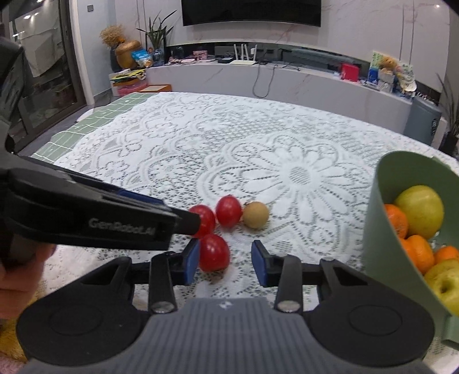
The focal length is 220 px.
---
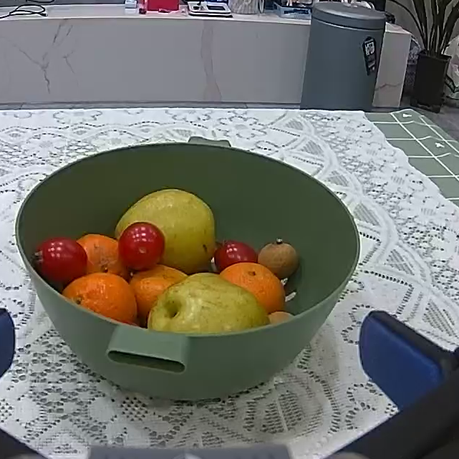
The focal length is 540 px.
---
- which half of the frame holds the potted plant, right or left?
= right
